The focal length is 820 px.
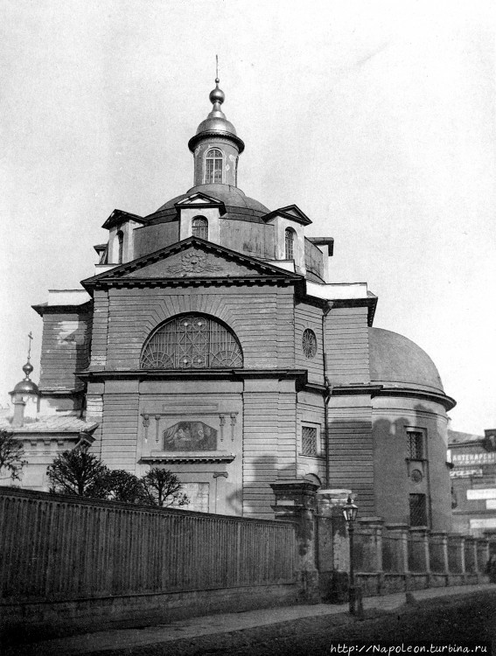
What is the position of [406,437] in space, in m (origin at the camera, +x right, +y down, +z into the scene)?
(7.46, 5.17, 38.84)

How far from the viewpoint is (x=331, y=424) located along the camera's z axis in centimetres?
3653

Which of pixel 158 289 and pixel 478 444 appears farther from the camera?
pixel 478 444

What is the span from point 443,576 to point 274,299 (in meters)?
12.9

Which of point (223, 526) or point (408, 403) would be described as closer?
point (223, 526)

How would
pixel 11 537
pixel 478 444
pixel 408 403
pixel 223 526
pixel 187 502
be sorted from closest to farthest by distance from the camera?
pixel 11 537, pixel 223 526, pixel 187 502, pixel 408 403, pixel 478 444

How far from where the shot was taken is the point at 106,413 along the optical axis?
109 ft

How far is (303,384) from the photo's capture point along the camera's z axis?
34531 millimetres

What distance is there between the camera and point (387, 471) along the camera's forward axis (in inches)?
1484

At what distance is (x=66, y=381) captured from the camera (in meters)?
37.9

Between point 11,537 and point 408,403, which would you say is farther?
point 408,403

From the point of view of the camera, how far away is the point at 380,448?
38062mm

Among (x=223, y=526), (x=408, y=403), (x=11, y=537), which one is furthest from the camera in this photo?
(x=408, y=403)

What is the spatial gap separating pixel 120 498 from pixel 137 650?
13.8 meters

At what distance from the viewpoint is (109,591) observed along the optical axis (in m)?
15.8

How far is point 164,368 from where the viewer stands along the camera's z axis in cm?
3378

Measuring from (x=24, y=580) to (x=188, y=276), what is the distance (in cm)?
2177

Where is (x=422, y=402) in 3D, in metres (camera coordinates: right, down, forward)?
(8.50, 3.63, 40.06)

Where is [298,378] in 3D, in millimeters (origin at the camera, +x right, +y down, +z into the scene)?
(2060, 2043, 33500)

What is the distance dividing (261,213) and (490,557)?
19.5 meters

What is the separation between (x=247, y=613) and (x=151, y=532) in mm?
3732

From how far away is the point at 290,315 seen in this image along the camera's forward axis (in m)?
34.3

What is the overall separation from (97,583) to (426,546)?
60.7 feet
